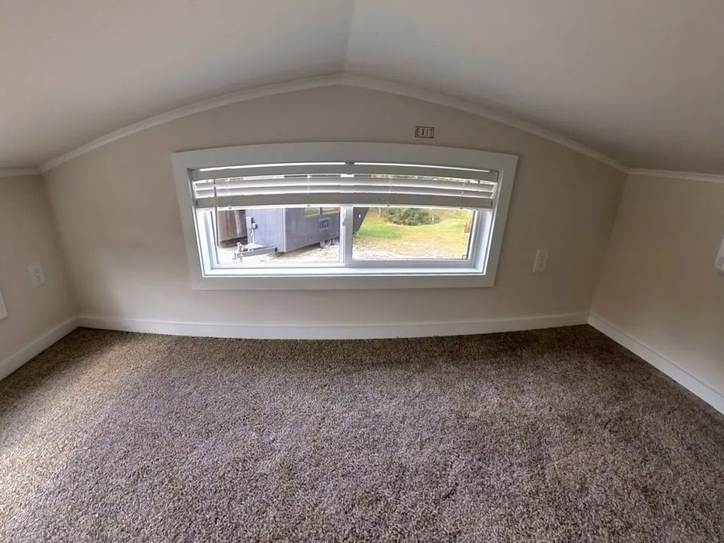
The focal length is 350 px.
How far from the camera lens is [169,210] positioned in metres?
2.01

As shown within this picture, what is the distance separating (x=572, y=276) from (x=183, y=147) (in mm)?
2626

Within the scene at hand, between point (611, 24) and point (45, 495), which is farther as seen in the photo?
point (45, 495)

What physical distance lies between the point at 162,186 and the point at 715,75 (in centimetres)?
230

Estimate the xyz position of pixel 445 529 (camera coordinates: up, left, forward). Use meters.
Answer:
(-0.89, -0.28, 1.21)

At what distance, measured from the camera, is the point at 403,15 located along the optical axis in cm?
111

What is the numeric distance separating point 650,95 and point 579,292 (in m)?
1.71

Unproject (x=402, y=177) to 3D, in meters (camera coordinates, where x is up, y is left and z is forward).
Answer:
(0.55, -0.23, 2.05)

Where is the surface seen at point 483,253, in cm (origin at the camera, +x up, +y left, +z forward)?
(12, -78, 232)

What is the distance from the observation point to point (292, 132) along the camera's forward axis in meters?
1.88

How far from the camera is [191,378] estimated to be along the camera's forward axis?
1886mm

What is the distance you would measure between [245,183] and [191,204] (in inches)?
13.6

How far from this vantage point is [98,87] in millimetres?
1181

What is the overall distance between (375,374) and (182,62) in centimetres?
173

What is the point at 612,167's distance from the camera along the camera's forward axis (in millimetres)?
2264

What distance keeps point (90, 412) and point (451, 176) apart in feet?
7.42

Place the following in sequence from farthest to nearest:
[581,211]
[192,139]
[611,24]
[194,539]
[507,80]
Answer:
[581,211] → [192,139] → [507,80] → [194,539] → [611,24]

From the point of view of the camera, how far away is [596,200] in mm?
2307

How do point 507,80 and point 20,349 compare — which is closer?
point 507,80

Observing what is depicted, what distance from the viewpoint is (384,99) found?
6.17 ft

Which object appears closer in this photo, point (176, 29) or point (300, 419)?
point (176, 29)

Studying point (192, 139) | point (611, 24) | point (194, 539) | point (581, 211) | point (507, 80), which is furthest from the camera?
point (581, 211)

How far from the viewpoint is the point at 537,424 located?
66.8 inches
